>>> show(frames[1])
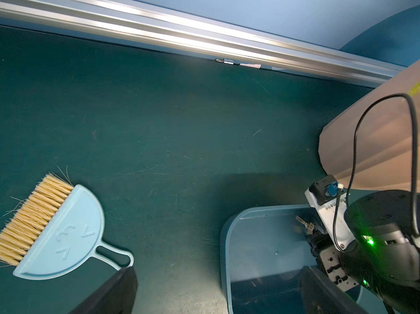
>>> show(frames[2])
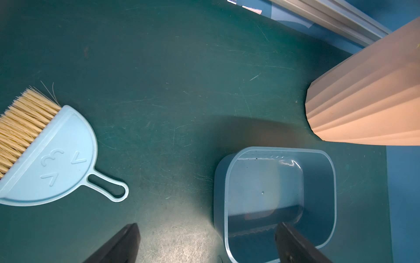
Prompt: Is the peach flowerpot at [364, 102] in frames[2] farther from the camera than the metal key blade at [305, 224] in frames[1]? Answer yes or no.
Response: no

